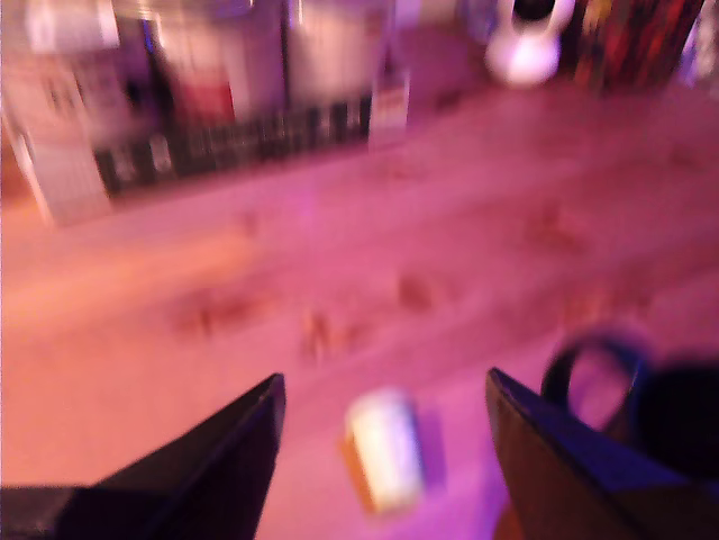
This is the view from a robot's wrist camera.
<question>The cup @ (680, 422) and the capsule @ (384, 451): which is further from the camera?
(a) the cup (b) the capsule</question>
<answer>b</answer>
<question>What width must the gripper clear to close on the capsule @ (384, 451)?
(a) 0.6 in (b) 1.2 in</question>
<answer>b</answer>
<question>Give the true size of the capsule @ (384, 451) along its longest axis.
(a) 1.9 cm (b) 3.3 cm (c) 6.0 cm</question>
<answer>c</answer>
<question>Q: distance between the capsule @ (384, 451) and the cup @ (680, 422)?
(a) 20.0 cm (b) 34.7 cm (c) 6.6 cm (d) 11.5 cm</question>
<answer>d</answer>
